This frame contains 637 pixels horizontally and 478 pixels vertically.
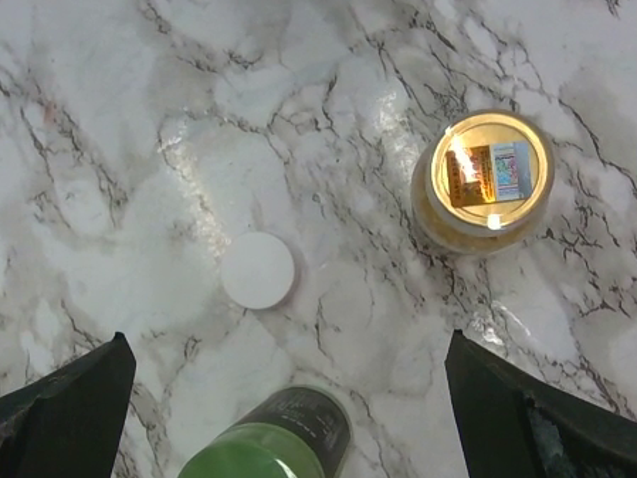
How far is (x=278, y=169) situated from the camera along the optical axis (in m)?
0.289

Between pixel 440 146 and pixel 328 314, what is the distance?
0.122 m

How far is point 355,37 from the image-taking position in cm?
28.8

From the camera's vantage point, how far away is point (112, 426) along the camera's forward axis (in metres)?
0.132

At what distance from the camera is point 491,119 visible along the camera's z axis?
18.1 centimetres

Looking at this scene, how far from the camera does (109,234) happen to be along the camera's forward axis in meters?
0.303

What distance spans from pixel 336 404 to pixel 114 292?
13.5 cm

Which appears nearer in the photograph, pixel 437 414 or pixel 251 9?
pixel 437 414

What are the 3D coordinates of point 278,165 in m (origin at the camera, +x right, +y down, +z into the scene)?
(-0.020, -0.037, 0.289)

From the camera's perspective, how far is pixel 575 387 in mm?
256

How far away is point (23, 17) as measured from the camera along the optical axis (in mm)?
322

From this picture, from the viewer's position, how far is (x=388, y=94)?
0.927ft

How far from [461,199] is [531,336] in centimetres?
11.5

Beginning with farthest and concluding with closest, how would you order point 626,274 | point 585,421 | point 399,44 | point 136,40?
point 136,40 → point 399,44 → point 626,274 → point 585,421

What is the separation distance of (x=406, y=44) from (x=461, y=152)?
123mm

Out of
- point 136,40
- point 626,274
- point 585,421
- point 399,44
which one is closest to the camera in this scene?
point 585,421

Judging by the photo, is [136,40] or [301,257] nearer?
[301,257]

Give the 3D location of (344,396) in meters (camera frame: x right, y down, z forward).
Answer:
(0.013, 0.079, 0.274)

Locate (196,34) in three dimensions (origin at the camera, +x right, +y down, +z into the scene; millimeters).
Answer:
(-65, -108, 303)

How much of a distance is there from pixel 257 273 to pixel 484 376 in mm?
173

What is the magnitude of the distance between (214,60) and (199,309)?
132 millimetres

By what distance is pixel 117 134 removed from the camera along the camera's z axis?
1.005 feet
